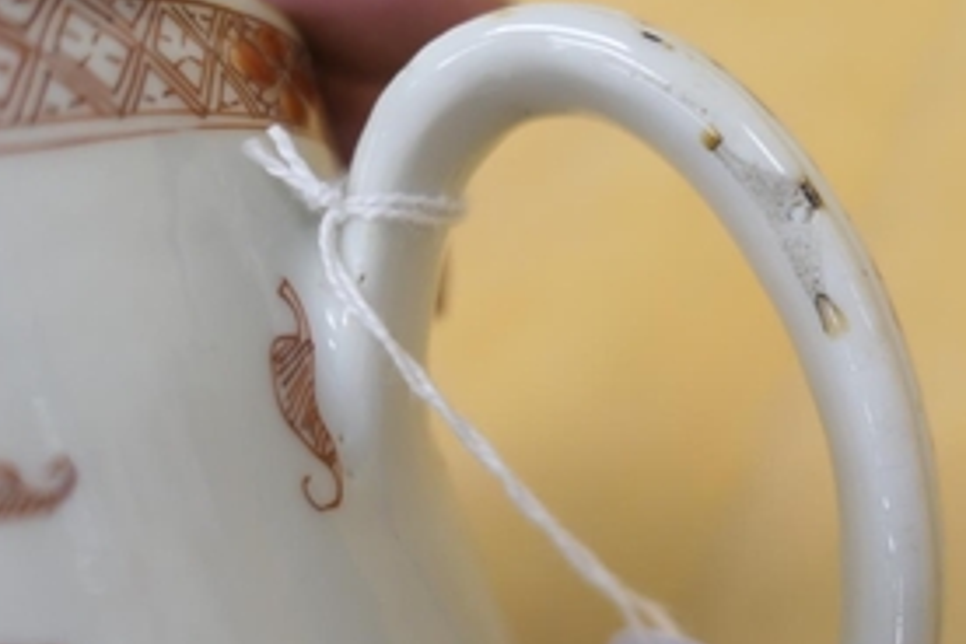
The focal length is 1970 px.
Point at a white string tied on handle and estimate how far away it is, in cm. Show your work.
Location: (407, 365)
Edges: (274, 127), (638, 631)
Size in pixels = sqrt((638 - 274)**2 + (631 - 127)**2) = 622 px
Real size ~ 6.0 cm
Distance = focal length * real size / size in pixels = 1970 * 6.0 / 622 = 19.0 cm
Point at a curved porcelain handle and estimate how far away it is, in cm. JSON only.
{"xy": [820, 337], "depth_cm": 18.9}
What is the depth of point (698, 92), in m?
0.188
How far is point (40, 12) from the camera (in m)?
0.170
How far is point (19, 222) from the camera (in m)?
0.166
